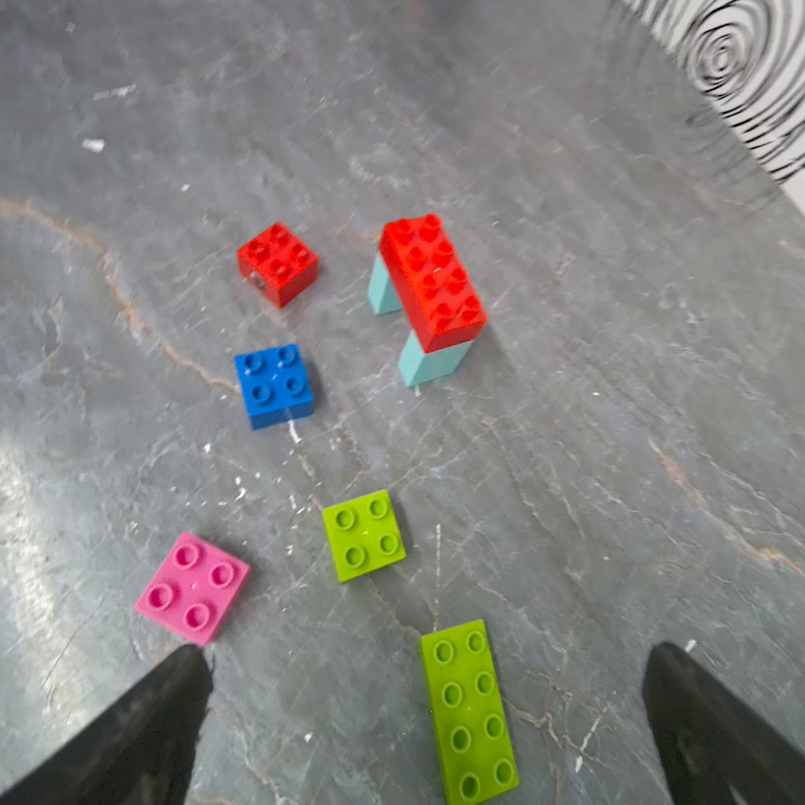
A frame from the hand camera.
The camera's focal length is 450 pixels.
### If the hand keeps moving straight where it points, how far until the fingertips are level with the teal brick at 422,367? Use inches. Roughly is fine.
7 inches.

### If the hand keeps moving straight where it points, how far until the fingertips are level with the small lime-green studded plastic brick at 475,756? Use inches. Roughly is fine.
2 inches.

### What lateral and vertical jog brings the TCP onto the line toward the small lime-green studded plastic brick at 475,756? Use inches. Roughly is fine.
Right 1 inch, down 5 inches.

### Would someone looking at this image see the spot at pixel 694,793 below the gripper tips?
Yes.

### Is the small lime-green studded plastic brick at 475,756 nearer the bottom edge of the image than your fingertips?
Yes.

